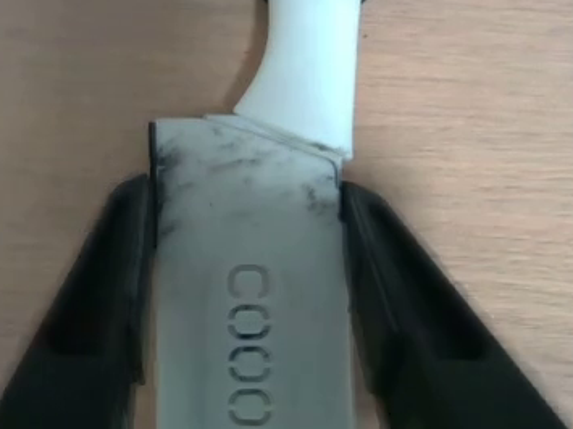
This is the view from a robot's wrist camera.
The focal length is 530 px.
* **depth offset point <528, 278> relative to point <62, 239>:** 1.1 inches
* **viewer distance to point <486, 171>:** 6.7 inches
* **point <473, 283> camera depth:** 6.4 inches
